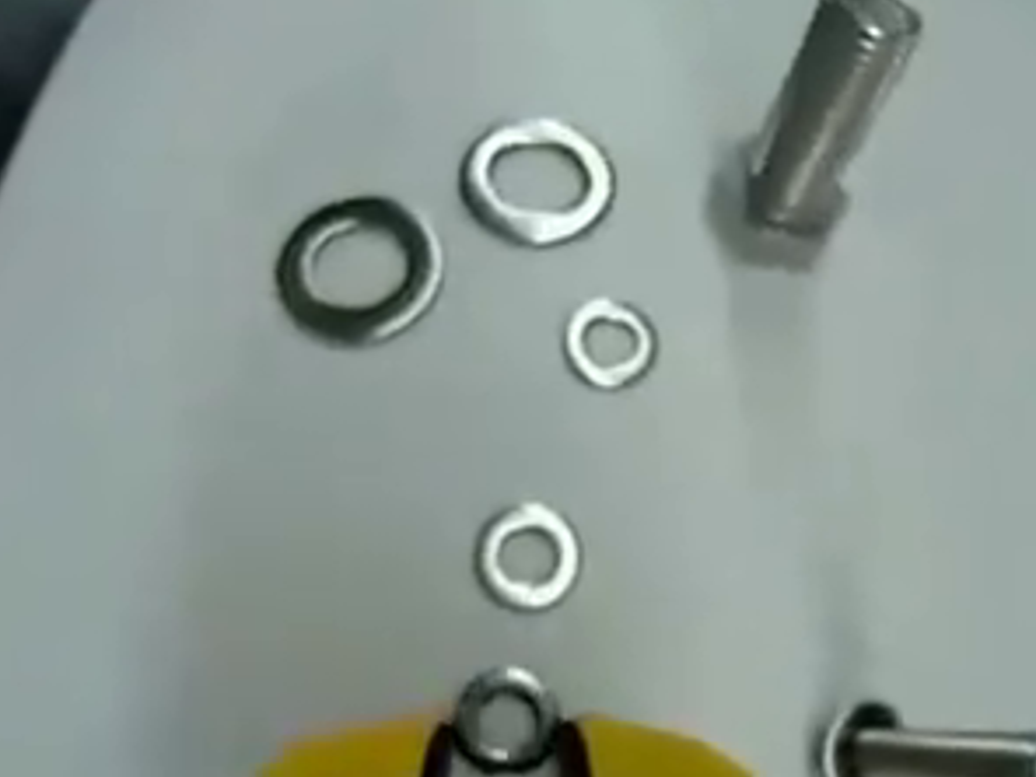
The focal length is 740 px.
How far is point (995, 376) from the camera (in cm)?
14.6
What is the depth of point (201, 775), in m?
0.120
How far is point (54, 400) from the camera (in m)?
0.149
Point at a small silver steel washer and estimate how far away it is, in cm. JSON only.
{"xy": [603, 313], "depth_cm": 15.3}
